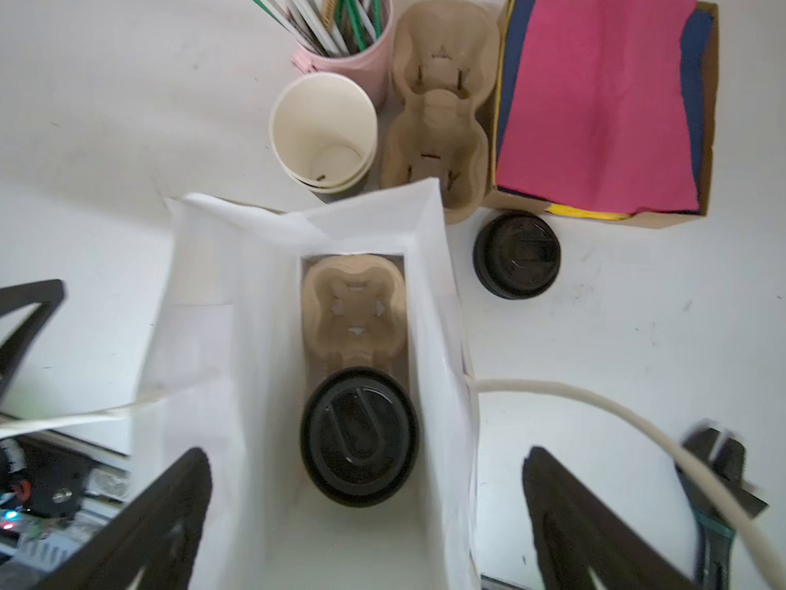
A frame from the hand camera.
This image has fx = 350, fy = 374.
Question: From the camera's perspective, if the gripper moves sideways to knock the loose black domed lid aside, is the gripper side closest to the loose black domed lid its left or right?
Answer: right

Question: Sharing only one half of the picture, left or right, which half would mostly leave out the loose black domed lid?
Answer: left

